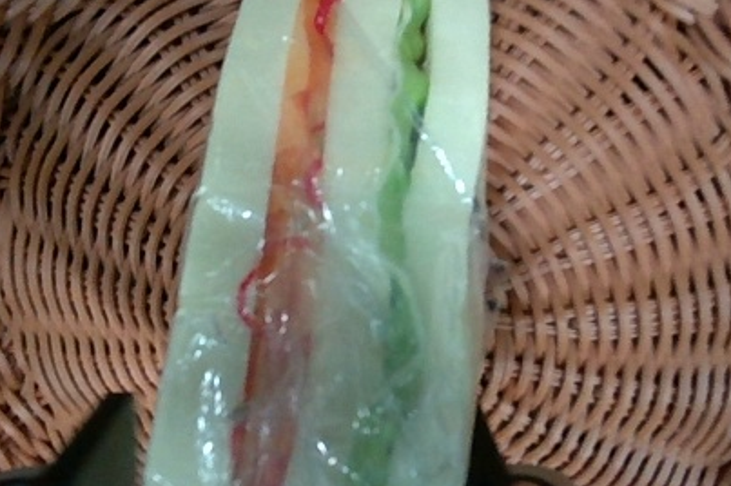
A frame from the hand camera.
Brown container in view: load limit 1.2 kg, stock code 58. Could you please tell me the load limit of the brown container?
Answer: The load limit of the brown container is 1.2 kg.
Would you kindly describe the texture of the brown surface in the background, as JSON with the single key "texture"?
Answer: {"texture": "woven wicker"}
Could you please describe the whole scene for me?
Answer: A sandwich in clear, shiny wrapping lies on a brown wicker basket. It has pale layers with a red-orange filling on the left and a green one on the right. Dark gripper jaws can be seen at the bottom edge of the photo.
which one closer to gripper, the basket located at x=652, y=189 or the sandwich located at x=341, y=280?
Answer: The sandwich.
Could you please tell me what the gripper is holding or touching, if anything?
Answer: The dark gripper jaws are on either side of a plastic-wrapped sandwich, but it isn't clear whether they are touching it.
